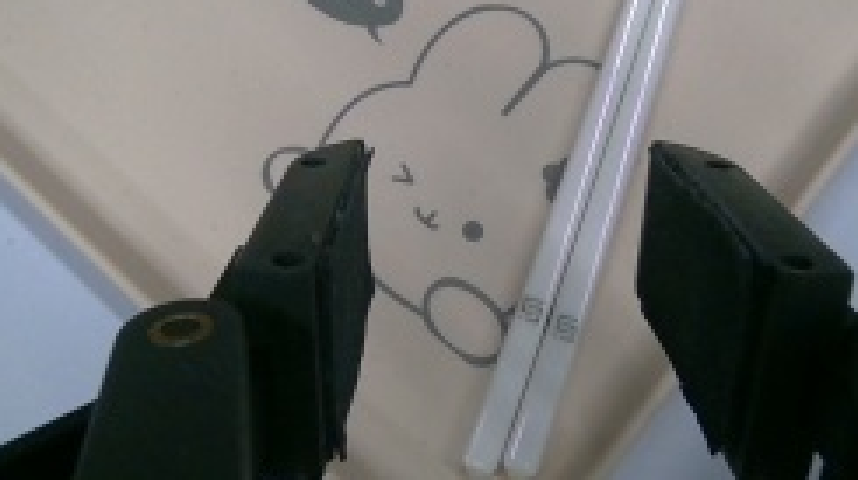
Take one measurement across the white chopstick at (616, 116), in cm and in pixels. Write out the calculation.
Real span ~ 1.2 cm
Edges: (590, 108), (644, 125)
Span in the image = sqrt((644 - 590)**2 + (125 - 108)**2) = 57 px
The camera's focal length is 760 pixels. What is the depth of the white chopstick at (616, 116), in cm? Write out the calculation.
Distance from the camera = focal length * real span / span in the image = 760 * 1.2 / 57 = 16.0 cm
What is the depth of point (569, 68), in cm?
17.6
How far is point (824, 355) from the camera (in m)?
0.075
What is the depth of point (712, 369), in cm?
8.4
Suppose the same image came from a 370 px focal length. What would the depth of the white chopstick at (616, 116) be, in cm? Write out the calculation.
Distance from the camera = focal length * real span / span in the image = 370 * 1.2 / 57 = 7.8 cm
